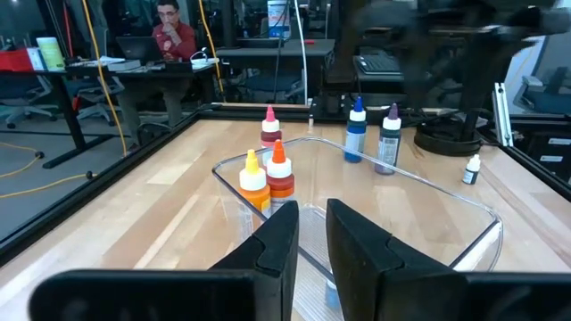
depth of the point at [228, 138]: 66 centimetres
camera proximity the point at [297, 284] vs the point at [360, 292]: The point at [360, 292]
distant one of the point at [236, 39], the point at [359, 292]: The point at [236, 39]
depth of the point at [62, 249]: 34 centimetres
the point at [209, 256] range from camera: 33 centimetres
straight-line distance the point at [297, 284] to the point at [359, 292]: 24 centimetres
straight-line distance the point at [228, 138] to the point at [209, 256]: 37 centimetres
